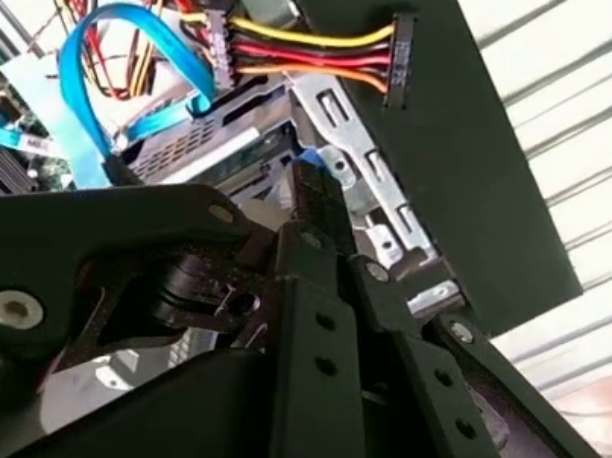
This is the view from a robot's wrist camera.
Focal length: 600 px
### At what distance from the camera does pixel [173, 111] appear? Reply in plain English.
Pixel [173, 111] has a depth from the camera of 26.4 cm.

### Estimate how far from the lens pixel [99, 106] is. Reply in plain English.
In this image, the depth of pixel [99, 106] is roughly 33.2 cm.

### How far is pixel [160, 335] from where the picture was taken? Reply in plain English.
The camera is separated from pixel [160, 335] by 10.9 cm.

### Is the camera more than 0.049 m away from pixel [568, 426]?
yes

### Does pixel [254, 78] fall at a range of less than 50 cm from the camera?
yes

